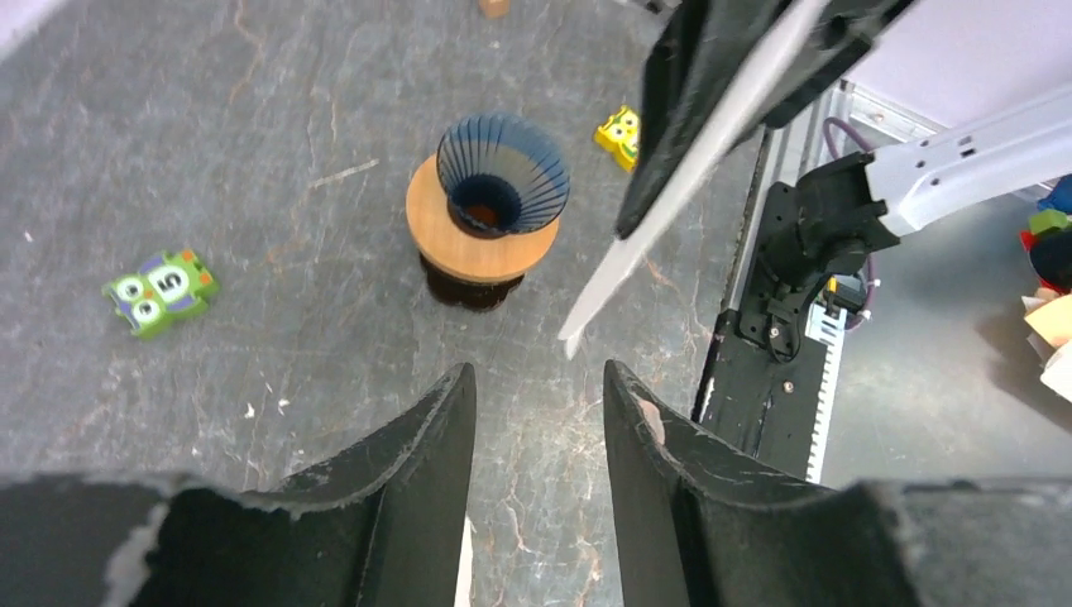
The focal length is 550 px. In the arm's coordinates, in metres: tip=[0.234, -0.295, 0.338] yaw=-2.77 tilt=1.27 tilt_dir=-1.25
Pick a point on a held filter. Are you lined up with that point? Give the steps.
Held filter: at (659, 228)
Going straight down, the gripper lands at: (471, 474)
Error right in the picture ≈ 0.040 m
Error up in the picture ≈ 0.051 m
Picture right, in the arm's axes = (cos(yaw), sin(yaw)) = (cos(-2.77), sin(-2.77)) = (-0.932, -0.363)
Picture up, in the arm's axes = (-sin(yaw), cos(yaw)) = (0.363, -0.932)
Move = error right × picture right + error up × picture up = 0.040 × (-0.932, -0.363) + 0.051 × (0.363, -0.932) = (-0.019, -0.062) m
Target = tip + move = (0.234, -0.295) + (-0.019, -0.062) = (0.215, -0.357) m
Length of the move = √((-0.019)² + (-0.062)²) = 0.065 m
Lined up (within 0.02 m)? 0.065 ≥ 0.02, so no
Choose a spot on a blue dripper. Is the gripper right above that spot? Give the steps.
Blue dripper: at (502, 190)
Going straight down, the gripper lands at: (471, 474)
Error right in the picture ≈ 0.010 m
Error up in the picture ≈ 0.211 m
Picture right, in the arm's axes = (cos(yaw), sin(yaw)) = (cos(-2.77), sin(-2.77)) = (-0.932, -0.363)
Picture up, in the arm's axes = (-sin(yaw), cos(yaw)) = (0.363, -0.932)
Move = error right × picture right + error up × picture up = 0.010 × (-0.932, -0.363) + 0.211 × (0.363, -0.932) = (0.067, -0.200) m
Target = tip + move = (0.234, -0.295) + (0.067, -0.200) = (0.301, -0.495) m
Length of the move = √(0.067² + (-0.200)²) = 0.211 m
Lined up (within 0.02 m)? 0.211 ≥ 0.02, so no
